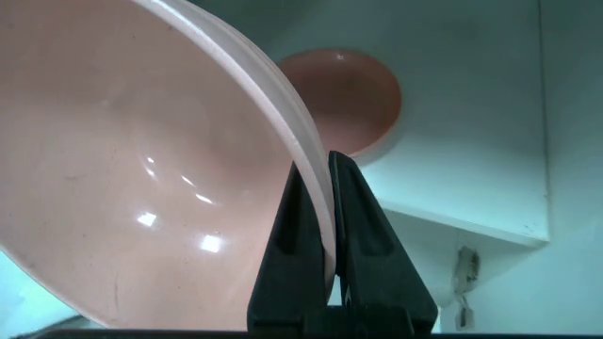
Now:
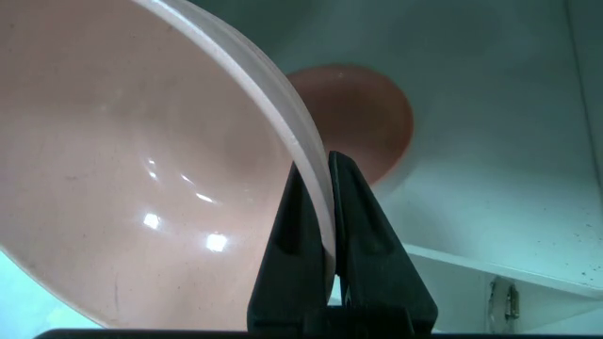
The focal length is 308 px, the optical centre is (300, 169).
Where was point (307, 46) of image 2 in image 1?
[309, 28]
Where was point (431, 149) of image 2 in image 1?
[414, 125]
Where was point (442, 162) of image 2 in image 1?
[423, 137]
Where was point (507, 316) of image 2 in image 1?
[468, 278]
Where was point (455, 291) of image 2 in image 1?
[427, 259]
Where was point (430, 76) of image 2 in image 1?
[418, 63]
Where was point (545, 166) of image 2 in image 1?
[508, 144]
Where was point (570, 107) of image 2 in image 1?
[533, 97]
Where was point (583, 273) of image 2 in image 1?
[526, 226]
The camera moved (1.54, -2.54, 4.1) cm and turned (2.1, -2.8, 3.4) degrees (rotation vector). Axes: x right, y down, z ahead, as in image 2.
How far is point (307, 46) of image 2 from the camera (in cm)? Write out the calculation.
Match in image 1: (309, 28)
Lens distortion: small
Without the rotation = (309, 28) rotated by (-2.1, 2.8, -3.4) degrees = (316, 40)
Disparity in x = 316 - 307 = 9 px, too small to triangulate
Depth ~ 44.3 cm
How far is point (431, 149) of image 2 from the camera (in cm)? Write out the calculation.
Match in image 1: (414, 125)
Lens distortion: small
Without the rotation = (414, 125) rotated by (-2.1, 2.8, -3.4) degrees = (428, 129)
Disparity in y = 129 - 149 = -20 px
Pixels from centre = 129 - 169 = -40 px
Depth = (focal length * move down - pixels from centre * move ahead) / disparity = (308 * (-2.54) - (-40) * 4.1) / (-20) = (-782.32 - (-164)) / (-20) = -618.32 / (-20) = 30.9 cm
